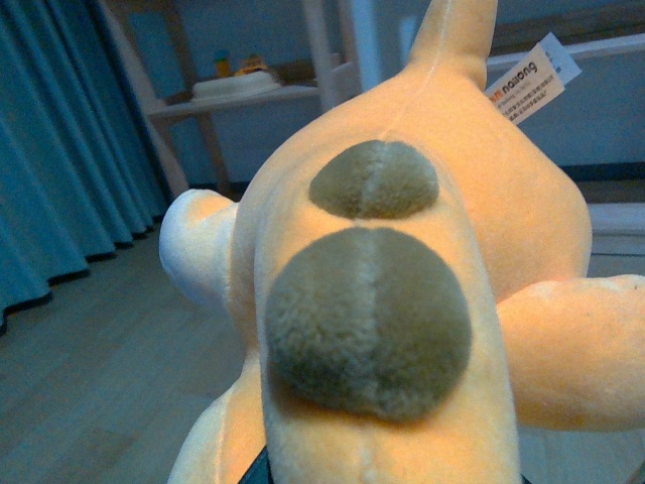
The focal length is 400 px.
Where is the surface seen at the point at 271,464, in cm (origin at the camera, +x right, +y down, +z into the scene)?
(-0.8, 3.4, 6.3)

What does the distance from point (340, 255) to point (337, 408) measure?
0.074 feet

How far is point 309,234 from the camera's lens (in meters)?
0.07

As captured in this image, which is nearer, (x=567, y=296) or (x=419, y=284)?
(x=419, y=284)

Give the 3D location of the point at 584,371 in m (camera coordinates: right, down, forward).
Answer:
(0.063, 0.030, 0.096)

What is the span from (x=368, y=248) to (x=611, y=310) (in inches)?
3.07

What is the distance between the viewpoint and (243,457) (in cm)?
10.5

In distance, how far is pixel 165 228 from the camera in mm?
165

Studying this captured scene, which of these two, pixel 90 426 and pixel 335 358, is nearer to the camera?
pixel 335 358

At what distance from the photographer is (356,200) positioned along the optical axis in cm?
6.6

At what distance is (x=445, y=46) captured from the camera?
0.15 metres

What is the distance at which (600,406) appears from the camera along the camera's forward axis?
94mm

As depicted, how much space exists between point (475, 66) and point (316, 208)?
0.12 meters

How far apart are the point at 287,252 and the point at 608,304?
8.7 cm

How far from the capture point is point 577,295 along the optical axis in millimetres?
105

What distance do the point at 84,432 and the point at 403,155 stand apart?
1.00 metres

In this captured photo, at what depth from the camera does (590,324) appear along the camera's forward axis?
0.10 metres

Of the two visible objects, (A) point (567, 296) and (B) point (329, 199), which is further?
(A) point (567, 296)

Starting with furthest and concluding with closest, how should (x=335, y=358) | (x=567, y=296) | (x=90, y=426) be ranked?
(x=90, y=426), (x=567, y=296), (x=335, y=358)

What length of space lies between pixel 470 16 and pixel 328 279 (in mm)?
136

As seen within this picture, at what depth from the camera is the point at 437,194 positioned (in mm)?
72

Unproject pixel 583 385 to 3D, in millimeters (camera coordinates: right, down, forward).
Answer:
(62, 33, 95)

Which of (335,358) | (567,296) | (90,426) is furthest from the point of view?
(90,426)
